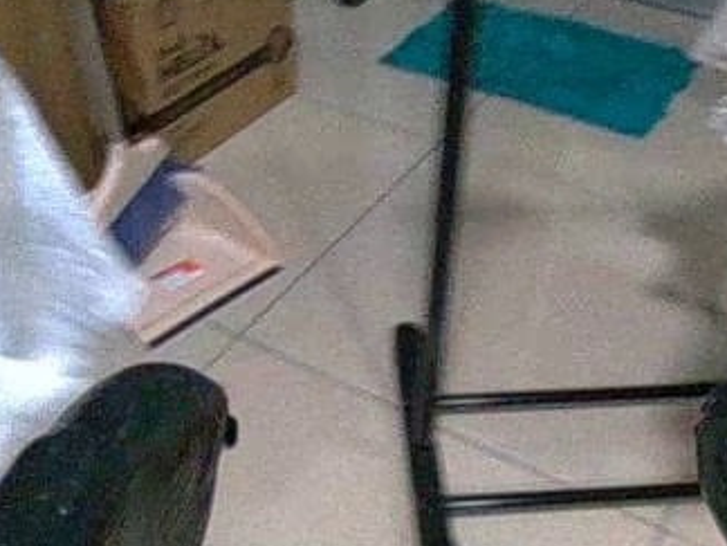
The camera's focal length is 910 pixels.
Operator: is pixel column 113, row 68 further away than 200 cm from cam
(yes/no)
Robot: no
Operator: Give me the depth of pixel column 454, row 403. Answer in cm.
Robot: 99.7 cm
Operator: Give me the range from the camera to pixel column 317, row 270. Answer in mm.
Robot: 1222 mm
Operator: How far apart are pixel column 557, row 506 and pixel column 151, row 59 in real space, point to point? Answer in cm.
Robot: 79.7 cm
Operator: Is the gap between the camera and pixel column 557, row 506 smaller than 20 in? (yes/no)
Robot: no
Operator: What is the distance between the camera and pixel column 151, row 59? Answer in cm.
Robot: 125.5 cm
